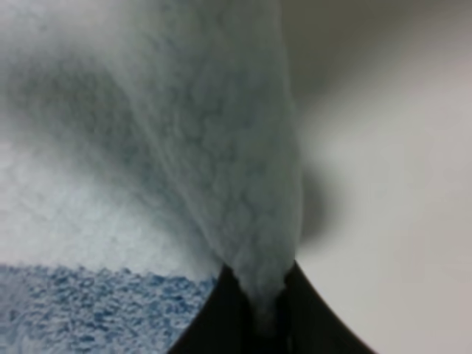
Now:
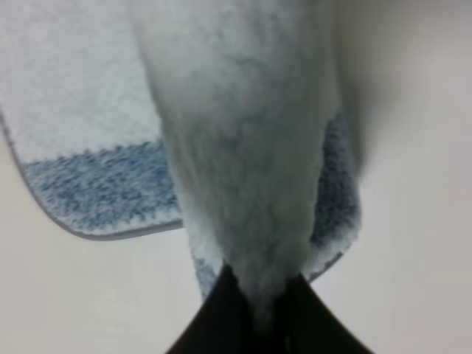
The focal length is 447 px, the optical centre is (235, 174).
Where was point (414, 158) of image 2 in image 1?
[408, 200]
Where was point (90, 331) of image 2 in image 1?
out of view
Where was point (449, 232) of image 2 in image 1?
[457, 282]
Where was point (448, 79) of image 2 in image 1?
[444, 97]
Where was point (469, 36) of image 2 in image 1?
[466, 38]
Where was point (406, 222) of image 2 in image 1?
[405, 278]
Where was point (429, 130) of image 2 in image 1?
[424, 163]
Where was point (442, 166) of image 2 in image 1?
[443, 205]
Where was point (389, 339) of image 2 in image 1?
out of view
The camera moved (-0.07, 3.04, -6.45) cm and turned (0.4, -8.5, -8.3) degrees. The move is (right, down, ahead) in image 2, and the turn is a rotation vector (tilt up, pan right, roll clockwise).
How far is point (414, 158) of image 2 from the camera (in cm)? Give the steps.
Same point in image 1: (408, 200)
Lens distortion: small
Corrected for the turn = (408, 200) rotated by (-0.4, 8.5, 8.3) degrees = (483, 237)
Parallax in y = 237 - 158 = 79 px
Pixels from centre = 237 - 174 = 63 px
Depth = (focal length * move down - pixels from centre * move ahead) / parallax = (447 * 3.04 - 63 * (-6.45)) / 79 = (1358.88 - (-406.35)) / 79 = 1765.23 / 79 = 22.3 cm
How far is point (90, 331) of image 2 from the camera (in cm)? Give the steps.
Same point in image 1: out of view, so can't triangulate
Estimated depth ~ 30.3 cm
